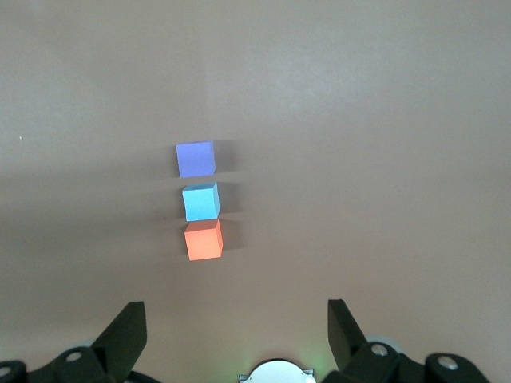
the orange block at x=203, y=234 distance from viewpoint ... 23 inches
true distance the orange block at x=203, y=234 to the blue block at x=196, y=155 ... 6 inches
